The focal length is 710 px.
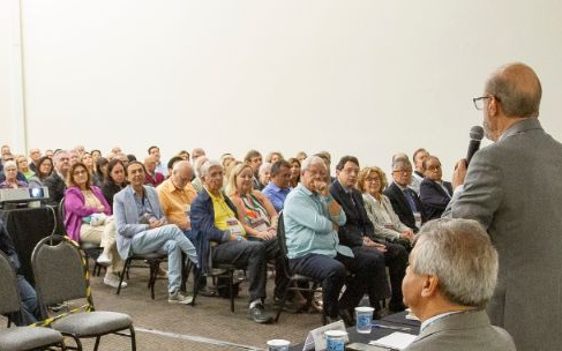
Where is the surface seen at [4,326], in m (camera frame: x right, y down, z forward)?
(-2.11, 1.15, 5.38)

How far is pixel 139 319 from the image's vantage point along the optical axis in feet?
18.7

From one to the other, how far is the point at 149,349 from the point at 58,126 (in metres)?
10.6

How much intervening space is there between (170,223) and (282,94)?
15.8 feet

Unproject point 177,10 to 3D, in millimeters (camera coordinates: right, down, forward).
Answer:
(-1800, -2846, 12456)

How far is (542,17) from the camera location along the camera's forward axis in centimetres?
875

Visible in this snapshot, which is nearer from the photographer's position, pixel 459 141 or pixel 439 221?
pixel 439 221

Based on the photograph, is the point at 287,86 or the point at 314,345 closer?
the point at 314,345

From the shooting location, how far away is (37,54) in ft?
48.6

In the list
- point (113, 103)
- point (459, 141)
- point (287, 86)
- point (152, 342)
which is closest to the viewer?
point (152, 342)

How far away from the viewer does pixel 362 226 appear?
6082 mm

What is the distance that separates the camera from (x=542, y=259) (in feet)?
7.06

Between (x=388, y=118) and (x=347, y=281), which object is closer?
(x=347, y=281)

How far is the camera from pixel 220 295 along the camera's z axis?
661 centimetres

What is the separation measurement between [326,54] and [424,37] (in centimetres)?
156

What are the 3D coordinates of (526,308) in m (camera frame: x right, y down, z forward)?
(0.74, 0.40, 2.14)

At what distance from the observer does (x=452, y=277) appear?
1614 mm

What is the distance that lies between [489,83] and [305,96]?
8609 mm

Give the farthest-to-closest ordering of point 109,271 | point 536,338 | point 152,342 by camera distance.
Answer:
1. point 109,271
2. point 152,342
3. point 536,338

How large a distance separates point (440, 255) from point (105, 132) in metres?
12.8

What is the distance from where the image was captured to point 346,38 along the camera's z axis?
33.9 ft

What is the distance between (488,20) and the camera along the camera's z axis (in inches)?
360

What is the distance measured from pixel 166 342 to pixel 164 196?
6.75 ft
